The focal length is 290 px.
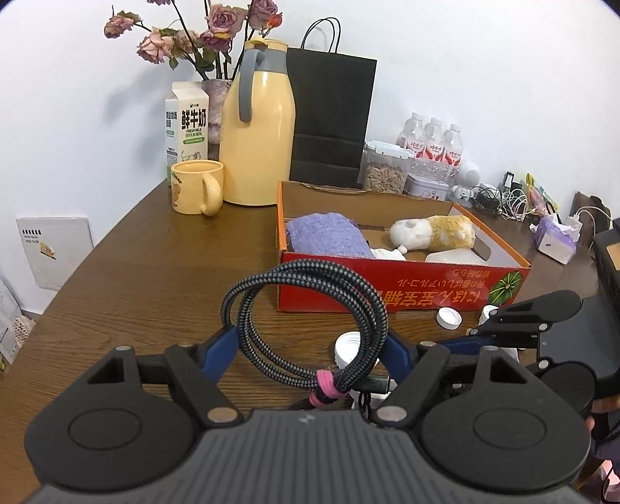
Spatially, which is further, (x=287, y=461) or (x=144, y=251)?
(x=144, y=251)

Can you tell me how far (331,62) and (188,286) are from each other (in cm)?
54.1

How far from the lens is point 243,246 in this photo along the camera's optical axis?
399 mm

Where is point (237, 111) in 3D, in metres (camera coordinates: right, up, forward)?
(-0.119, 0.251, 0.435)

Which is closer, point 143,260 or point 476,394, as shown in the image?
point 476,394

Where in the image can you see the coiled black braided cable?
[306, 318]

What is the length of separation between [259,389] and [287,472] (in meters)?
0.19

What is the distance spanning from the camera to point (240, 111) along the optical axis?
41.8 centimetres

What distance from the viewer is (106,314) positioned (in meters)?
0.25

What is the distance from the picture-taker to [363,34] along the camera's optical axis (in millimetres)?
569

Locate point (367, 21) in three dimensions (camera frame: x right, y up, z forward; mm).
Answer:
(151, 612, 546)

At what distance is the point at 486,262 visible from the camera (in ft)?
1.28

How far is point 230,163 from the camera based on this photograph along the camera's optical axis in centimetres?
48.9

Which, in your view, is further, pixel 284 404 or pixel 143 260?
pixel 143 260

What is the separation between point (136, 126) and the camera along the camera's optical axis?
0.63 m

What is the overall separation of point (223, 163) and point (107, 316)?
349mm

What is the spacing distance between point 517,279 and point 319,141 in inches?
19.34

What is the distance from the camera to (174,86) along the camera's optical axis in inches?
18.32
